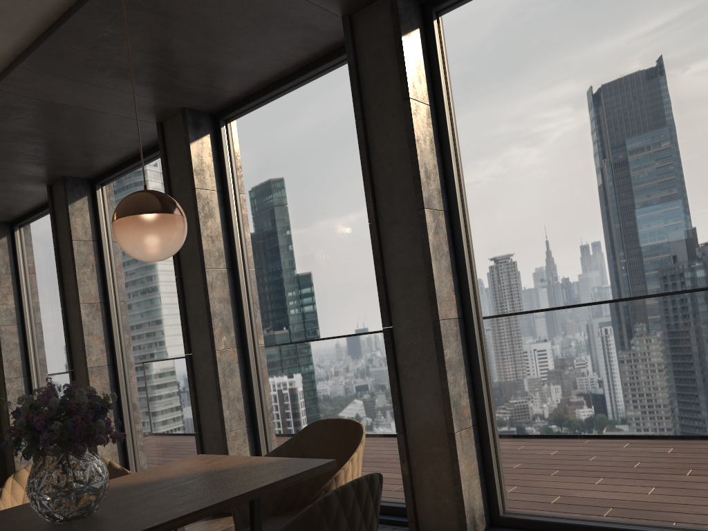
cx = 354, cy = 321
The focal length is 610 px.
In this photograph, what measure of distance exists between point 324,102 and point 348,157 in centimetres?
43

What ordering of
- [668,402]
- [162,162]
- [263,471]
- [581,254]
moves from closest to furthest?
[263,471] → [668,402] → [581,254] → [162,162]

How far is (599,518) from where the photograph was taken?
121 inches

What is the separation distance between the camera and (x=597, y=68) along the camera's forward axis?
293cm

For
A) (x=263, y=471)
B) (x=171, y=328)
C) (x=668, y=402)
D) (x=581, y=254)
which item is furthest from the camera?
(x=171, y=328)

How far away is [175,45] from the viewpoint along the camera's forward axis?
3.58m

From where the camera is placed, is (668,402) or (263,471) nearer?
(263,471)

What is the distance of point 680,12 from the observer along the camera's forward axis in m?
2.69

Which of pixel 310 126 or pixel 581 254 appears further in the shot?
pixel 310 126

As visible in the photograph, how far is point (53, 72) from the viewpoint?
12.2 ft

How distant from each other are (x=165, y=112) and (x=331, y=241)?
1.68 m

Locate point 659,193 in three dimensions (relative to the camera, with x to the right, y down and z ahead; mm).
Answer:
(1399, -583, 2793)

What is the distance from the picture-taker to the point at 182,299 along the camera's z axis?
4.67 meters

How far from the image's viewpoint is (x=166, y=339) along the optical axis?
534 centimetres

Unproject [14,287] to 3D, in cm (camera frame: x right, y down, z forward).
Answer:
(-393, -39, 706)

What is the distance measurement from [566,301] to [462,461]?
99cm

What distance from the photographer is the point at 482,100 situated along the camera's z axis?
3.32 m

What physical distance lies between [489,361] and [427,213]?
0.88 meters

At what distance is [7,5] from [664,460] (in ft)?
12.8

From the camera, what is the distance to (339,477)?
225 centimetres

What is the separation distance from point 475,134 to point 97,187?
403cm

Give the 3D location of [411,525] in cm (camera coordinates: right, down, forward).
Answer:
(32, 115, 343)

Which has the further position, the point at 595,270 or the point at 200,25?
the point at 200,25
